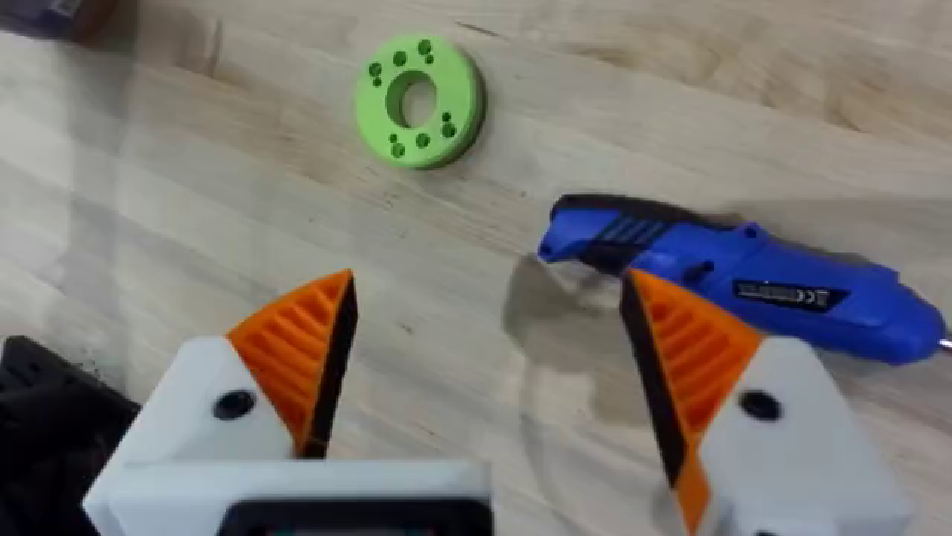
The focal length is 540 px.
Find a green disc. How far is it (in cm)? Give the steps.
Pixel: (418, 57)
Edge pixels: (419, 34), (419, 167)
Size in pixels = 167 − 34 = 133 px
Actual size ≈ 8.6 cm
Depth = focal length × actual size ÷ size in pixels = 540 × 8.6 ÷ 133 = 34.9 cm
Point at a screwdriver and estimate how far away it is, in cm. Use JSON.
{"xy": [827, 300], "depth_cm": 26.8}
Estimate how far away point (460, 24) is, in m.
0.369
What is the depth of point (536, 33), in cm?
35.2
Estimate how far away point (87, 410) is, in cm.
46.7
